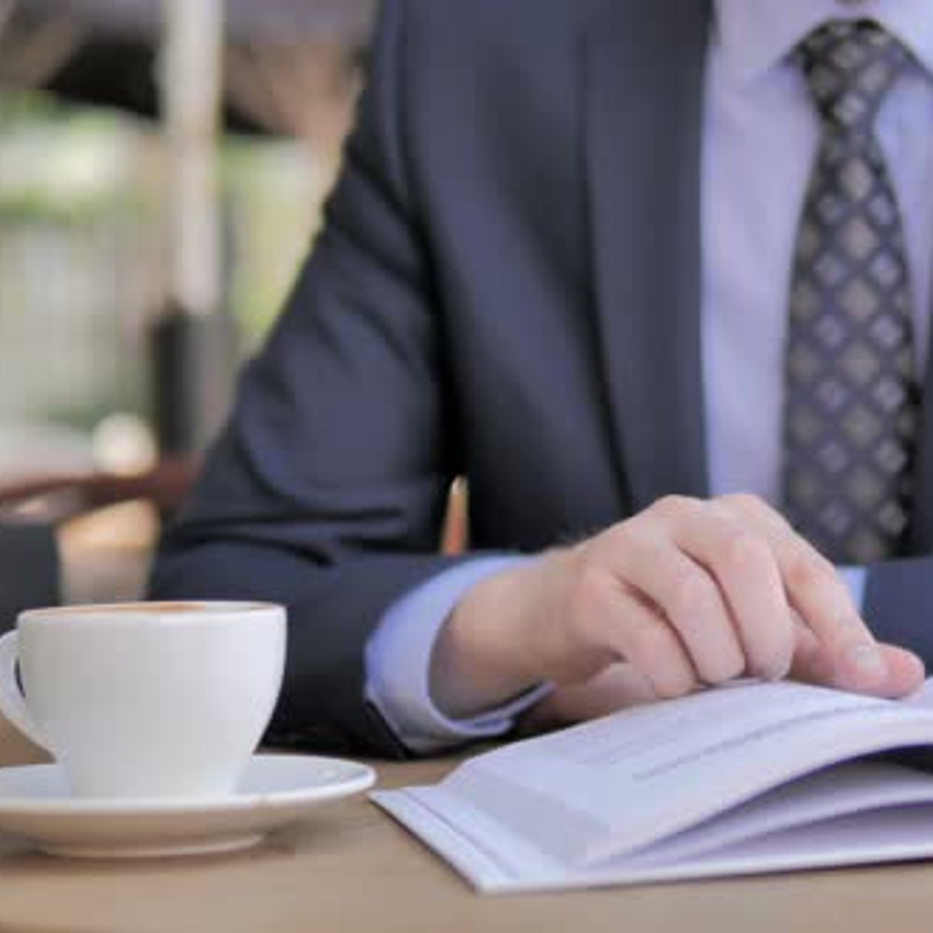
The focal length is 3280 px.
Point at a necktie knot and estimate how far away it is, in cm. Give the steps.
Position in the image: (850, 68)
Opposite edges: (836, 127), (861, 21)
Apparent size = √((861 - 836)² + (127 - 21)²) = 109 px
Actual size ≈ 4.9 cm
Distance = focal length · actual size / apparent size = 3280 · 4.9 / 109 = 147.4 cm
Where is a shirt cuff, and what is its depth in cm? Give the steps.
Position in the image: (414, 664)
Opposite edges: (428, 751), (439, 574)
Apparent size = √((439 - 428)² + (751 - 574)²) = 177 px
Actual size ≈ 6.5 cm
Distance = focal length · actual size / apparent size = 3280 · 6.5 / 177 = 120.5 cm
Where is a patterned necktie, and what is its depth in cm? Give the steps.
Position in the image: (850, 313)
Opposite edges: (850, 26), (850, 560)
Apparent size = 560 - 26 = 534 px
Actual size ≈ 23.3 cm
Distance = focal length · actual size / apparent size = 3280 · 23.3 / 534 = 143.1 cm
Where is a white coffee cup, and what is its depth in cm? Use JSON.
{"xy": [144, 692], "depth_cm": 94.4}
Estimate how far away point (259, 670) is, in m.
0.963
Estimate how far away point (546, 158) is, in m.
1.493
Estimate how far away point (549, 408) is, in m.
1.450
